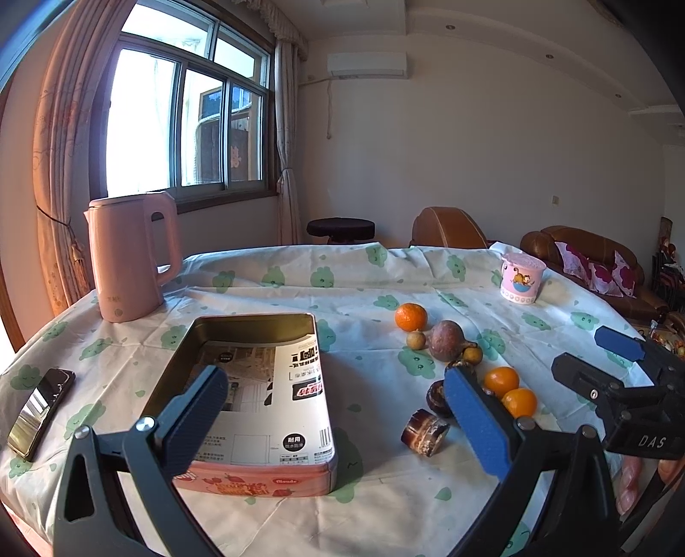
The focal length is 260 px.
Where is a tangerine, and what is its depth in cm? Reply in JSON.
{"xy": [410, 316], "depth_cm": 34.0}
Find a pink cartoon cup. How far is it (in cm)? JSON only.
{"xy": [522, 269], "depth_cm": 40.7}
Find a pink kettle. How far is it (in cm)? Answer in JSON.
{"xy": [129, 281], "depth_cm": 34.3}
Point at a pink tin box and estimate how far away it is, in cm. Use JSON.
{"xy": [267, 443], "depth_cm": 18.7}
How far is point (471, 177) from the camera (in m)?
2.13
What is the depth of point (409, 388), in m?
0.25
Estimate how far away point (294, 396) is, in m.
0.24
